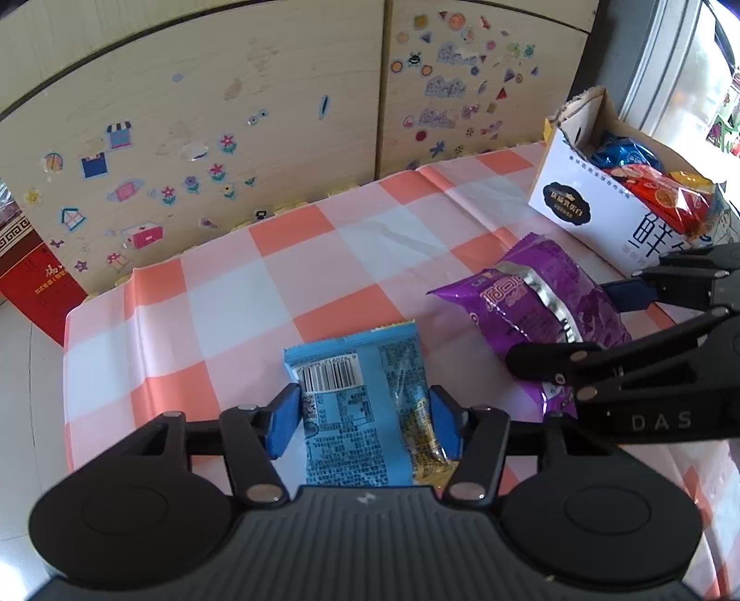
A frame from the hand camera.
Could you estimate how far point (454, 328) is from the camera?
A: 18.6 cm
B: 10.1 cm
A

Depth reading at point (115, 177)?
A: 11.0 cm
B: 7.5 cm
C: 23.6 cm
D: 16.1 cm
D

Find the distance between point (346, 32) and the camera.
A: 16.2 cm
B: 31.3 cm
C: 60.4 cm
A

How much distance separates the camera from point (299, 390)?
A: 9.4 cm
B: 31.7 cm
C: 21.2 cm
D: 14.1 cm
D

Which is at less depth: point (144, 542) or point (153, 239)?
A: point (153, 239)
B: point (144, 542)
B

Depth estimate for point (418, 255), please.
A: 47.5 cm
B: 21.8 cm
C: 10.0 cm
B

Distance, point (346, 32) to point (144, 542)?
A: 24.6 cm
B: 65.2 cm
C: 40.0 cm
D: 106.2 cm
A

